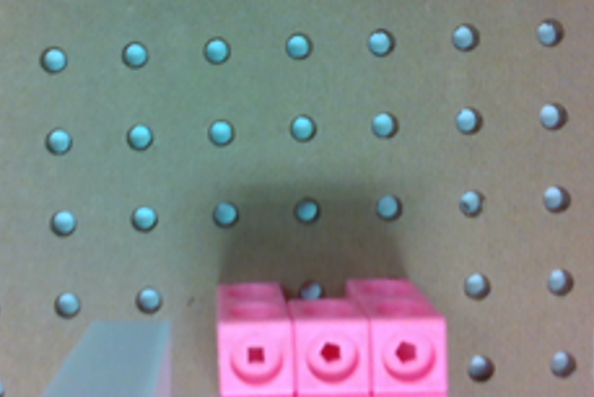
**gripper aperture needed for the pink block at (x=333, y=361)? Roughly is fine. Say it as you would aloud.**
two centimetres

